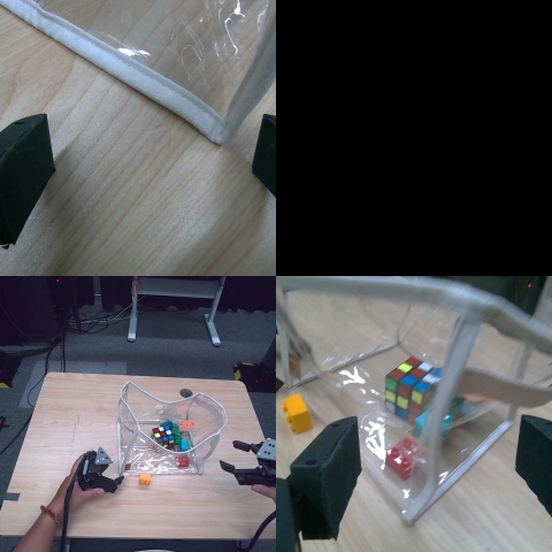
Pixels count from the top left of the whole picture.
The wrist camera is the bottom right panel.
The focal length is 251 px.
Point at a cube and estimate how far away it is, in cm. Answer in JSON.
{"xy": [409, 388], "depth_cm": 28.5}
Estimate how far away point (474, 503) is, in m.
0.26
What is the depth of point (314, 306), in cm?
50.8
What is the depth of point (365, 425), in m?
0.31
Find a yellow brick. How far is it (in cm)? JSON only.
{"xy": [298, 413], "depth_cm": 27.1}
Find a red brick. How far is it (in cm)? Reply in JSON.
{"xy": [402, 455], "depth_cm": 26.4}
